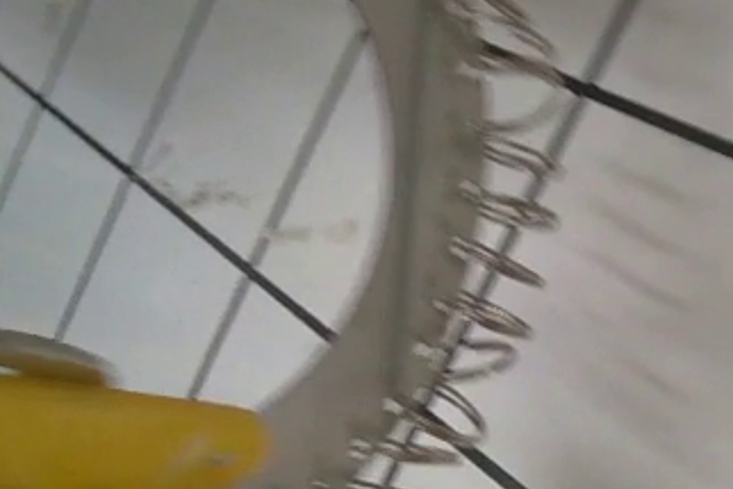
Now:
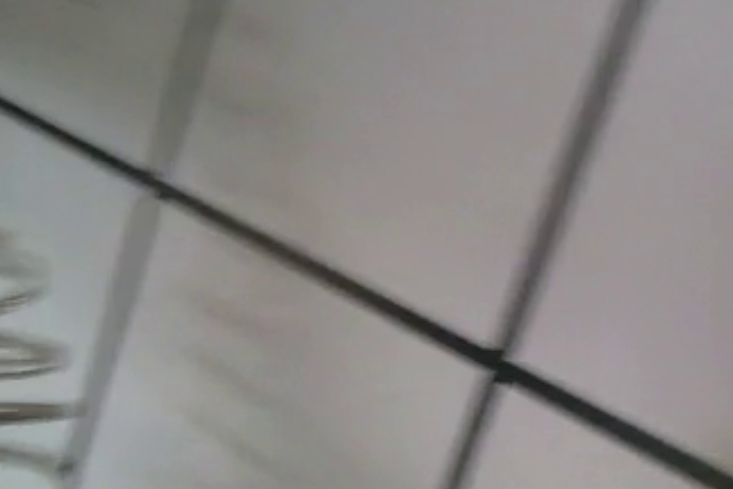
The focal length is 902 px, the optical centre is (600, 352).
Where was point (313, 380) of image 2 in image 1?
[727, 236]
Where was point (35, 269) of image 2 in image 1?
hidden
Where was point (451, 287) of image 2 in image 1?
out of view
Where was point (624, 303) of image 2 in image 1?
out of view
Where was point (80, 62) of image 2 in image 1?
out of view
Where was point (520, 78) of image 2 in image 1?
out of view
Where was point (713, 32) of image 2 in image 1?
out of view
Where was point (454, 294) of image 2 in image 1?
out of view
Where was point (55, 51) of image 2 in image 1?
out of view
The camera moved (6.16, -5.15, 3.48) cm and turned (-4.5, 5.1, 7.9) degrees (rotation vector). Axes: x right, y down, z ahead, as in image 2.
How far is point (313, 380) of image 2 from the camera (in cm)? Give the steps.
Same point in image 1: (727, 236)
Lens distortion: small
Without the rotation = (727, 236) rotated by (4.5, -5.1, -7.9) degrees = (625, 153)
Shift in x = 625 - 313 = 312 px
Pixels from centre = 625 - 600 = 25 px
Depth = (focal length × move right - pixels from centre × move ahead) / shift = (902 × 6.16 - 25 × 3.48) / 312 = (5556.32 - 87) / 312 = 5469.32 / 312 = 17.5 cm
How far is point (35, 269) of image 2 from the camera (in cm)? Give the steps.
Same point in image 1: hidden, so can't triangulate
Depth ≈ 21.7 cm
